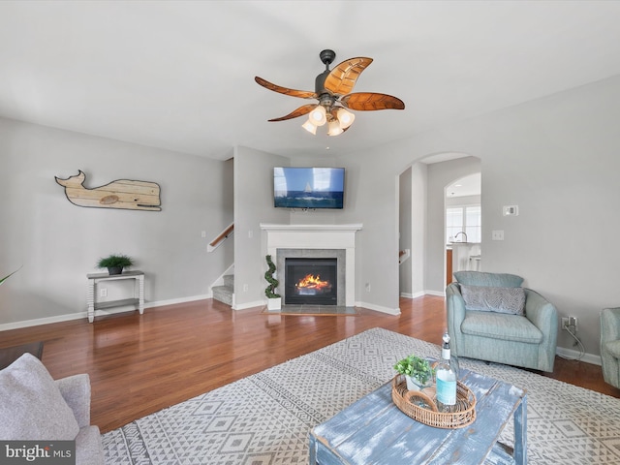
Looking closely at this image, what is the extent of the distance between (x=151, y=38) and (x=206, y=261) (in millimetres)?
3829

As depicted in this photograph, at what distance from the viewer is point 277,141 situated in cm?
429

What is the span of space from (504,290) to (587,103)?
6.40ft

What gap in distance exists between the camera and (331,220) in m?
5.09

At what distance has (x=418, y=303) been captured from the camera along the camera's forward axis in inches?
193

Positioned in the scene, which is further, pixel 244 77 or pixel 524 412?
pixel 244 77

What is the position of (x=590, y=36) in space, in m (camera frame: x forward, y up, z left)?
(2.01, 1.43, -2.04)

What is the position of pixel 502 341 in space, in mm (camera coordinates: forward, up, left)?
(2465, -973, -1717)

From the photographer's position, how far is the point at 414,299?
5.20 m

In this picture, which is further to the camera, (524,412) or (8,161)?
(8,161)

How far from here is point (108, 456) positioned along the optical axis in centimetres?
150

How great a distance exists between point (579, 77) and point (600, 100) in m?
0.30

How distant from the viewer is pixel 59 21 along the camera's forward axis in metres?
1.88

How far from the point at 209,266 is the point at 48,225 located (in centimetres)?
235

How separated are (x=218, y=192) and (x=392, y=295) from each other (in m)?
3.70

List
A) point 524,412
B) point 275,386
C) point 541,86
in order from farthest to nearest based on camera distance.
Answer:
point 541,86, point 275,386, point 524,412

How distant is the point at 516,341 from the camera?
2.41 m

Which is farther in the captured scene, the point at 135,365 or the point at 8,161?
the point at 8,161

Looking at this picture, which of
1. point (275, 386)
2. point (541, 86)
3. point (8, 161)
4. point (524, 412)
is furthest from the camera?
point (8, 161)

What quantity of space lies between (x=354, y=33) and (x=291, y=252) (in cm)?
339

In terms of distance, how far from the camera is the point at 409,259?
17.5ft

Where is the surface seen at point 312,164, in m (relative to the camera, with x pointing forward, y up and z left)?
(5.12, 1.27, -0.04)

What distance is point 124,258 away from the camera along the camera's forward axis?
13.6 ft
